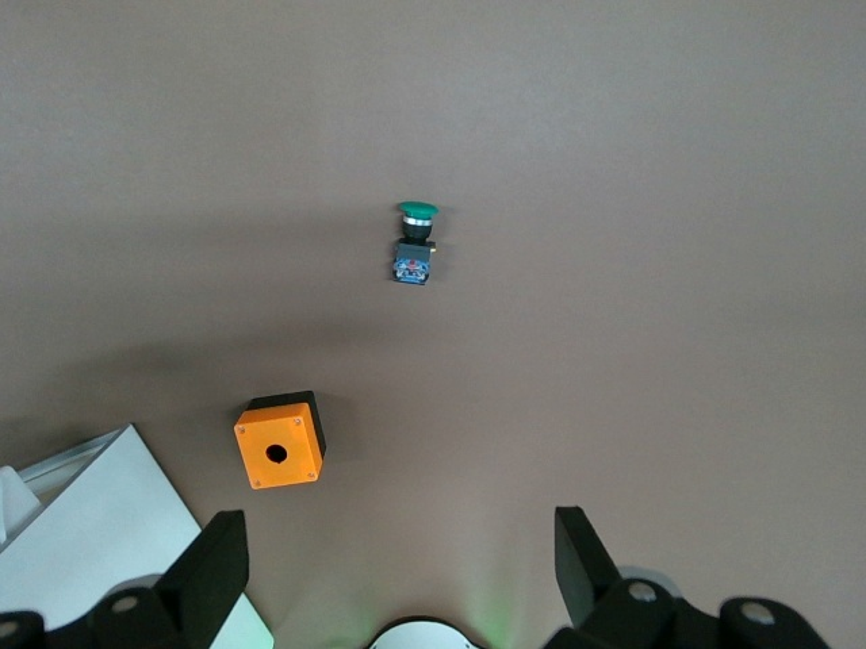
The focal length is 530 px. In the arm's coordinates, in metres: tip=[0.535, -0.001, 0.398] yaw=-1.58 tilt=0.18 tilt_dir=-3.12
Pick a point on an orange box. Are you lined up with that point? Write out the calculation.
Orange box: pixel (278, 431)
Spot straight below the gripper: (418, 275)
Offset right in the picture: about -0.147 m
Offset up in the picture: about -0.153 m
Picture right, in the arm's axes = (cos(yaw), sin(yaw)) = (cos(-1.58), sin(-1.58)) = (-0.009, -1.000)
Picture up, in the arm's axes = (-sin(yaw), cos(yaw)) = (1.000, -0.009)
Move = offset right * picture right + offset up * picture up = -0.147 * (-0.009, -1.000) + (-0.153) * (1.000, -0.009) = (-0.152, 0.148) m
New position = tip + move = (0.535, -0.001) + (-0.152, 0.148) = (0.383, 0.147) m
Length of the move = sqrt((-0.152)^2 + 0.148^2) = 0.212 m
Lined up (within 0.02 m)? 0.212 >= 0.02, so no
